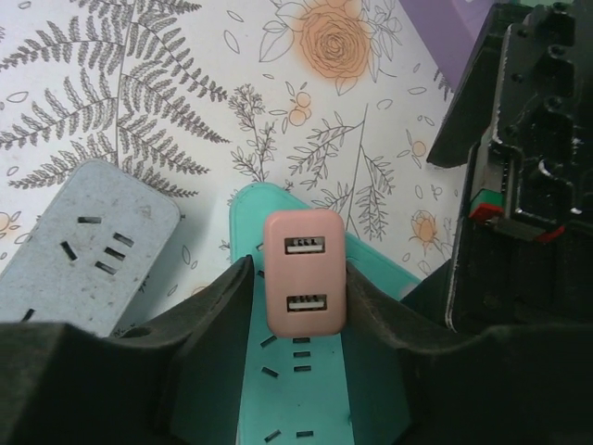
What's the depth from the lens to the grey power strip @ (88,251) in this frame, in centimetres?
14
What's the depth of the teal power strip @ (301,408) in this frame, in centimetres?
16
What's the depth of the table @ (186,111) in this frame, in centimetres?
18
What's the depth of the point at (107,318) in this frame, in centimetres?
14
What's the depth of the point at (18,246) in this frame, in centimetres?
16
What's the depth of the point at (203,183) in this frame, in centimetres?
18
